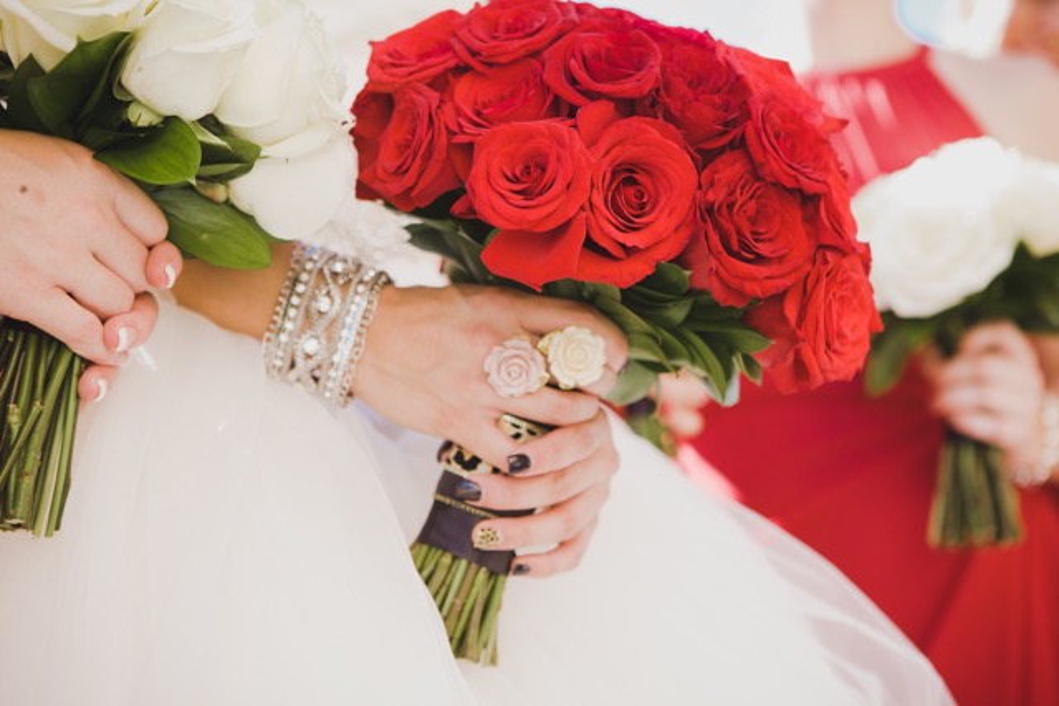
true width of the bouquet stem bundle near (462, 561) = 43 mm
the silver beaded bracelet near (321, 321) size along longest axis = 60 mm
